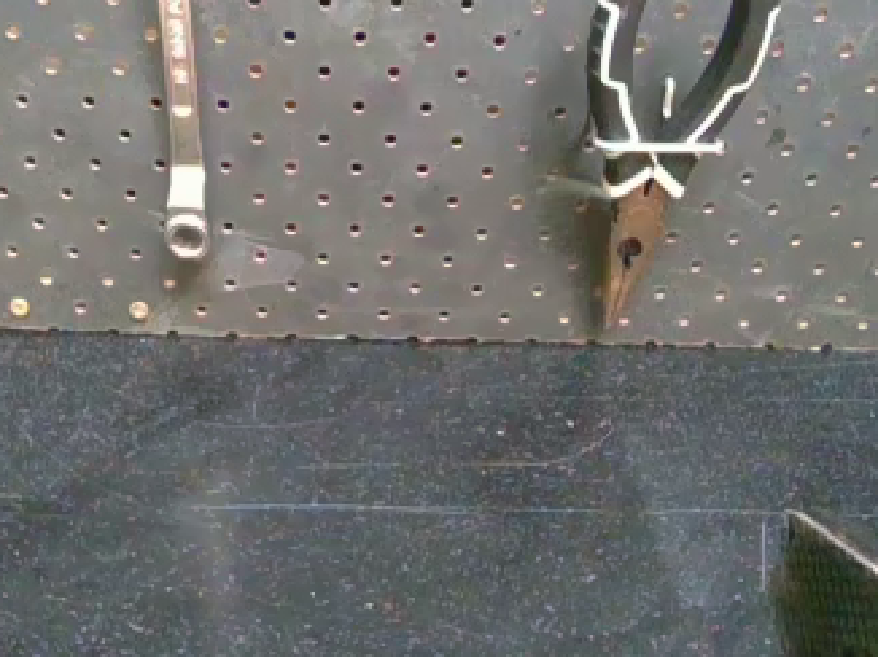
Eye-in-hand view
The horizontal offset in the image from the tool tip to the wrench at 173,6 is 7.2 centimeters to the left.
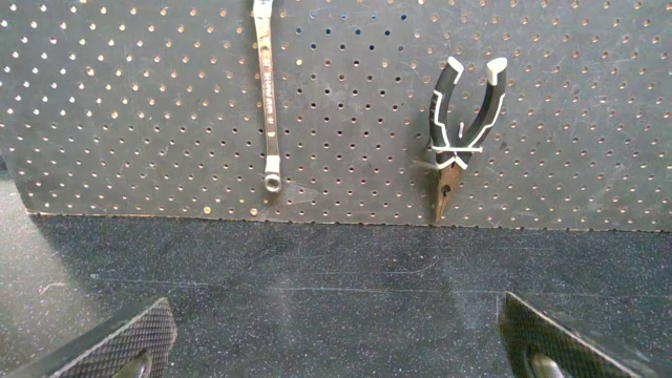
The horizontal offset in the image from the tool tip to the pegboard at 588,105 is 22.8 centimeters to the right.
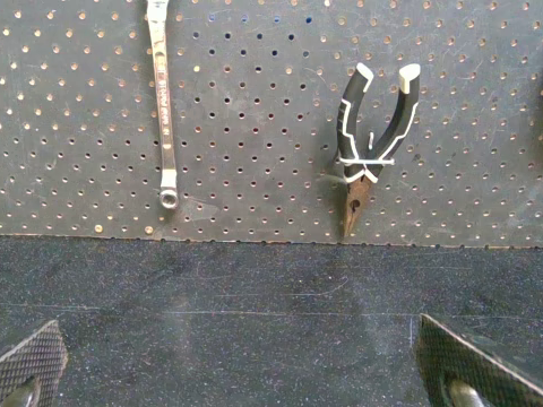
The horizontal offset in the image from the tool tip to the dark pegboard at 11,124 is 21.6 centimeters to the left.
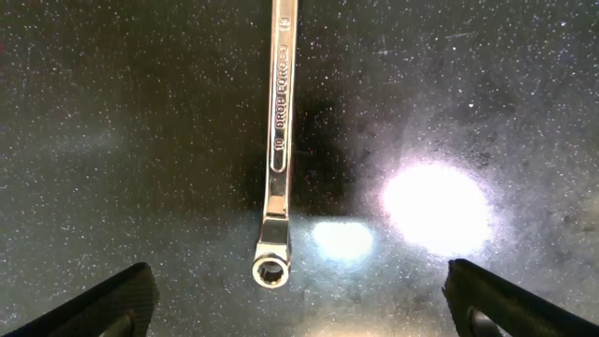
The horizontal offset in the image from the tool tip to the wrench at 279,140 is 1.1 centimeters to the left.
